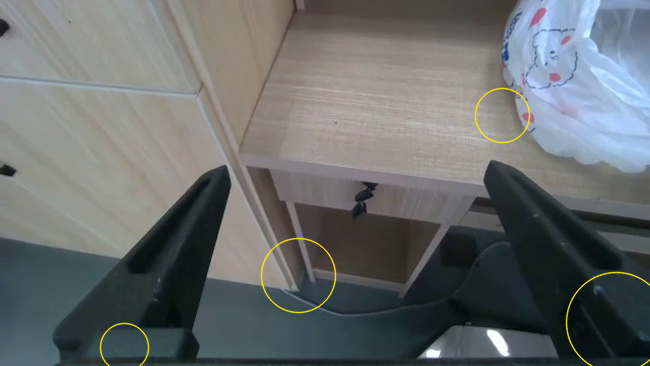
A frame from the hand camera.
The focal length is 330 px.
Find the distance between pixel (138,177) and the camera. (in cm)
47 cm
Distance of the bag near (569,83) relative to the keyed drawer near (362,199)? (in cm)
25 cm
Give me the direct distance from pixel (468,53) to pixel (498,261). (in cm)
74 cm
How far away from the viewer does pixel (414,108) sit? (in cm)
43 cm
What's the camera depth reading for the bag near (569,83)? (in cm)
34 cm
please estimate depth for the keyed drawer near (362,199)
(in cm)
43 cm
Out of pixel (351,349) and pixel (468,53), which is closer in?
pixel (468,53)
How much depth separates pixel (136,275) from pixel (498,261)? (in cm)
92 cm
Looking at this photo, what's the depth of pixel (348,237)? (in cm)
94 cm
